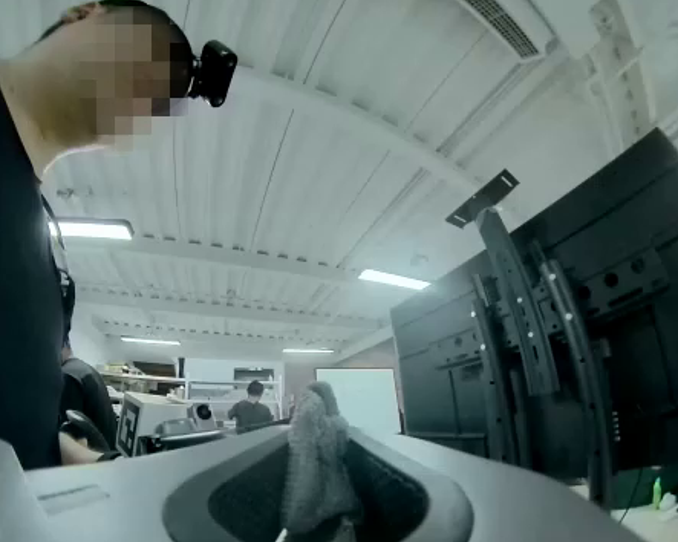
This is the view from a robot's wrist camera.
* **camera range to the point at x=305, y=178:** 6.0 feet
* **camera range to the point at x=420, y=339:** 2.9 feet
* **camera range to the point at x=159, y=316:** 11.7 feet
